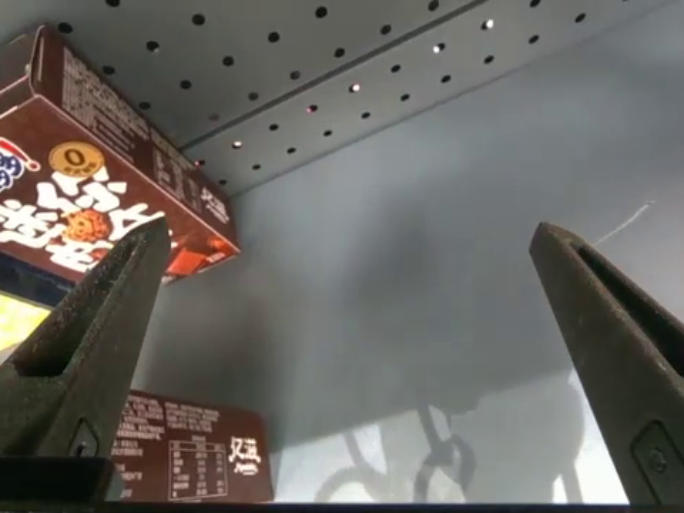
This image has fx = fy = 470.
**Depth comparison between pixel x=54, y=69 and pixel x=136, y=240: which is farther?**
pixel x=54, y=69

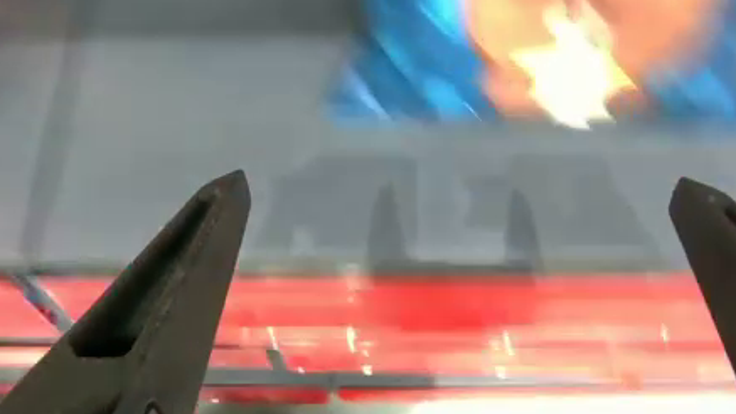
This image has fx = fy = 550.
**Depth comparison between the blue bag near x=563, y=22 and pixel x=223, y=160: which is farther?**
pixel x=223, y=160

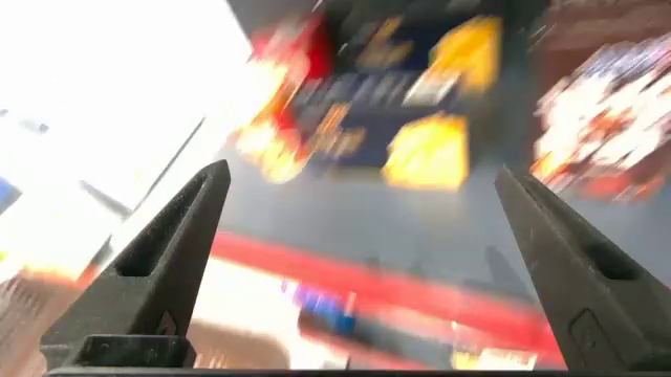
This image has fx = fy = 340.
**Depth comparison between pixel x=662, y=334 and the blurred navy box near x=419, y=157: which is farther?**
blurred navy box near x=419, y=157

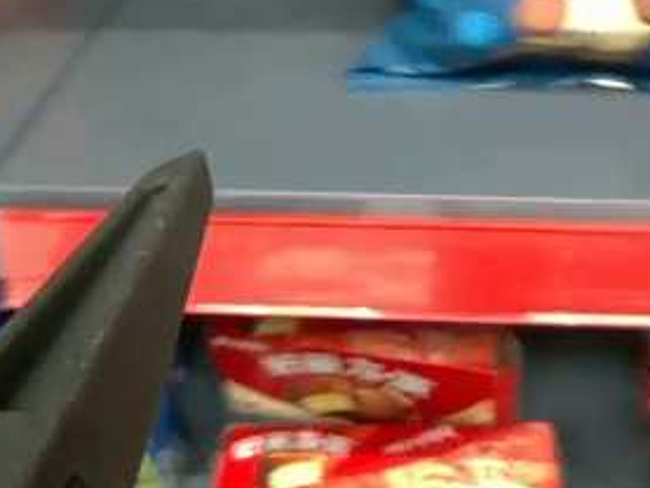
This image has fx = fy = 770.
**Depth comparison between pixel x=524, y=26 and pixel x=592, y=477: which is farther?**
pixel x=592, y=477

